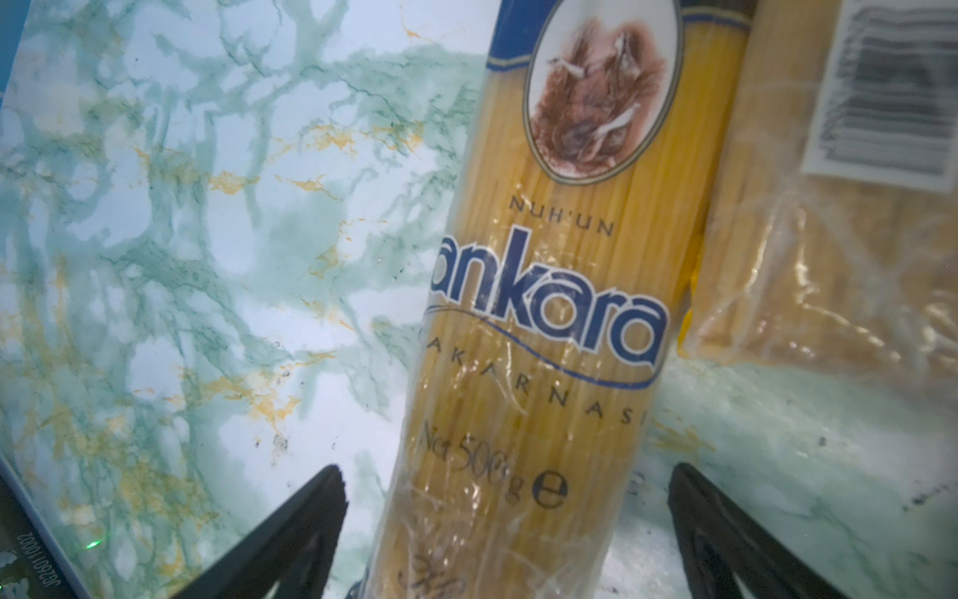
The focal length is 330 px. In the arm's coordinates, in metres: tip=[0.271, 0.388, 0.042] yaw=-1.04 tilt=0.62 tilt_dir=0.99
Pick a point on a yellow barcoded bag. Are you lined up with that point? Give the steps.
Yellow barcoded bag: pixel (830, 248)
Where the gripper would land if lowered straight down: (502, 481)
Error right in the picture ≈ 0.073 m
Error up in the picture ≈ 0.056 m
Picture right, in the arm's axes = (cos(yaw), sin(yaw)) = (cos(-1.04), sin(-1.04)) = (0.506, -0.862)
Picture up, in the arm's axes = (-sin(yaw), cos(yaw)) = (0.862, 0.506)
Move = error right * picture right + error up * picture up = 0.073 * (0.506, -0.862) + 0.056 * (0.862, 0.506) = (0.085, -0.035) m
New position = tip + move = (0.271, 0.388) + (0.085, -0.035) = (0.356, 0.353) m
Distance to move = sqrt(0.085^2 + (-0.035)^2) = 0.092 m
Lined up (within 0.02 m)? 0.092 >= 0.02, so no
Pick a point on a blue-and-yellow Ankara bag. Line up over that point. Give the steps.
Blue-and-yellow Ankara bag: pixel (560, 290)
Where the gripper would land if lowered straight down: (502, 481)
Error right in the picture ≈ 0.019 m
Error up in the picture ≈ 0.049 m
Picture right, in the arm's axes = (cos(yaw), sin(yaw)) = (cos(-1.04), sin(-1.04)) = (0.506, -0.862)
Picture up, in the arm's axes = (-sin(yaw), cos(yaw)) = (0.862, 0.506)
Move = error right * picture right + error up * picture up = 0.019 * (0.506, -0.862) + 0.049 * (0.862, 0.506) = (0.052, 0.008) m
New position = tip + move = (0.271, 0.388) + (0.052, 0.008) = (0.323, 0.396) m
Distance to move = sqrt(0.052^2 + 0.008^2) = 0.053 m
Lined up to begin with (within 0.02 m)? 0.053 >= 0.02, so no
